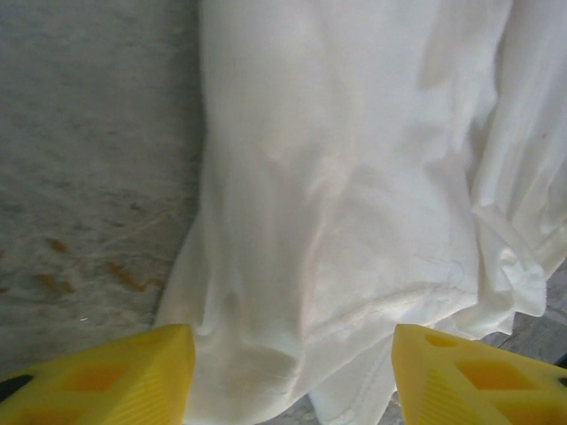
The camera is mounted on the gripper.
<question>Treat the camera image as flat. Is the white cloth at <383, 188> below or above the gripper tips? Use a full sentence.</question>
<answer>The white cloth at <383, 188> appears above the gripper tips in the camera image.</answer>
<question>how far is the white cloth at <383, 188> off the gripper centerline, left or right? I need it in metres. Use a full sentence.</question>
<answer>Relative to the jaws, the side-to-side position of the white cloth at <383, 188> is 0.03 m right.</answer>
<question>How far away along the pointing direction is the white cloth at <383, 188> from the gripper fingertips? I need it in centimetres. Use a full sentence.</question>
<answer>The fingertips would come level with the white cloth at <383, 188> after a forward move of 5 cm.</answer>
